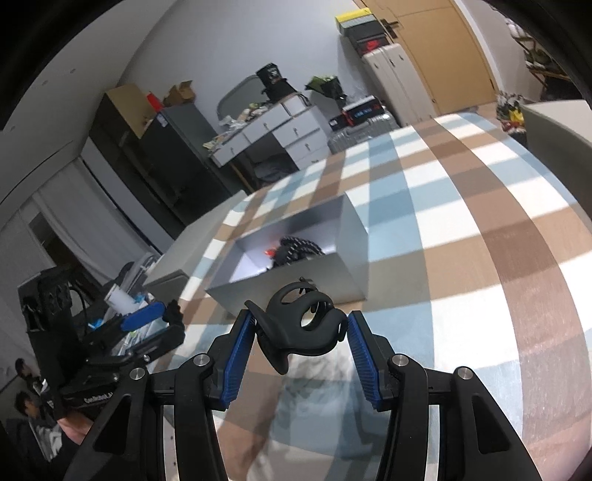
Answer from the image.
Please tell me the depth of the point at (193, 128) as seen from the camera. I need it in millimeters. Number only.
1770
Could you estimate how far the point at (310, 151) is from the camera (millimeters)? Number only.
1635
Say the depth of the point at (197, 415). I need it in millimeters. Number only.
47
